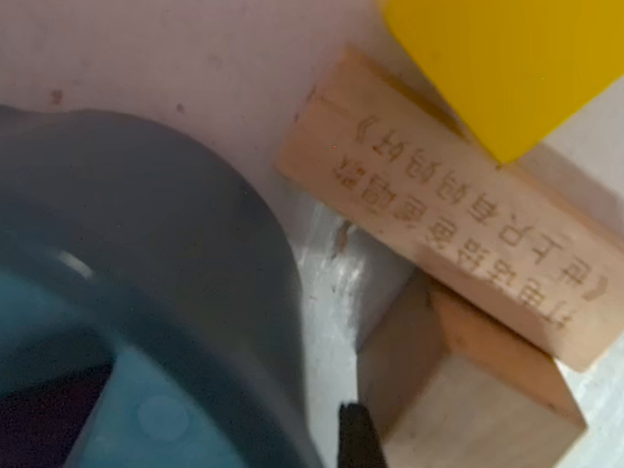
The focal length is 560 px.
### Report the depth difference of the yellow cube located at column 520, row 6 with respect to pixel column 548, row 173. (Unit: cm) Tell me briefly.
That's about -4.2 cm.

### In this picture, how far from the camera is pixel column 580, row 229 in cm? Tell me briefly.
Its depth is about 10.4 cm.

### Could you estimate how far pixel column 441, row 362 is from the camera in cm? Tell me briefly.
The camera is 10.1 cm from pixel column 441, row 362.

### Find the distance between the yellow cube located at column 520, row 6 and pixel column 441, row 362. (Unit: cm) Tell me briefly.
About 5.7 cm.

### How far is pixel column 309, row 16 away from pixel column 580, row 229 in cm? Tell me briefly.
Just about 6.3 cm.

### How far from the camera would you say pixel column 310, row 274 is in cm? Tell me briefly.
12.8 cm from the camera.

